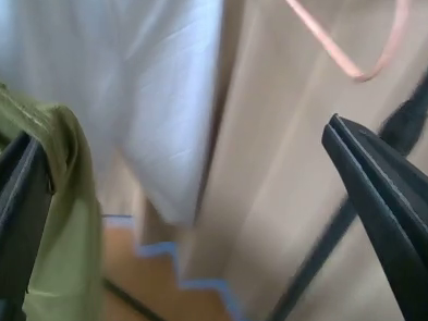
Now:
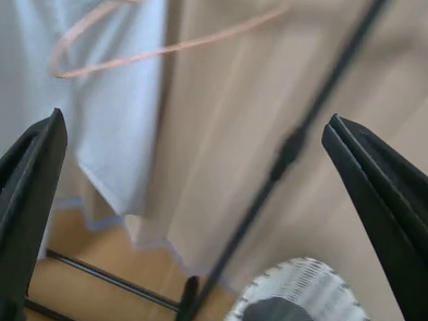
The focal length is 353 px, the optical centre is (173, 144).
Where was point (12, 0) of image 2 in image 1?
out of view
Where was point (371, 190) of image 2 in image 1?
on the gripper
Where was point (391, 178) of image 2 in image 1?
on the gripper
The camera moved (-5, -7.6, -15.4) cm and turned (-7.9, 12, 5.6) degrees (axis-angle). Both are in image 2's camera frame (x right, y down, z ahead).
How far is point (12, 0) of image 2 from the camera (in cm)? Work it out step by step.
Match in image 1: out of view, so can't triangulate
Estimated depth ≈ 49.7 cm
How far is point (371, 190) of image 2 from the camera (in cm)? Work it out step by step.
Match in image 1: it moves with the camera, so can't triangulate
Estimated depth ≈ 13.1 cm
